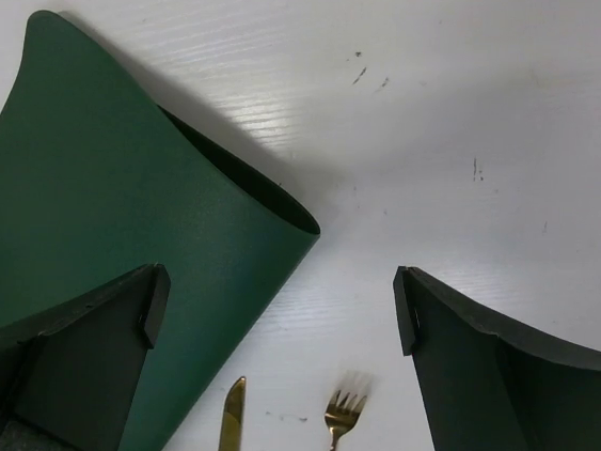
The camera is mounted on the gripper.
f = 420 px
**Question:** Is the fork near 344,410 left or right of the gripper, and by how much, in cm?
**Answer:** 4.1cm to the right or so.

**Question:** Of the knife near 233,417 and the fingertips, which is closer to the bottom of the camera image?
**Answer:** The knife near 233,417 is nearer the bottom of the camera image than the fingertips.

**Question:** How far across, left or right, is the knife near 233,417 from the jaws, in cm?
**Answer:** Just about 4.2cm to the left.

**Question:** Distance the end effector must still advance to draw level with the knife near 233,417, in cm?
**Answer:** Roughly 0.8cm ahead of the tips.

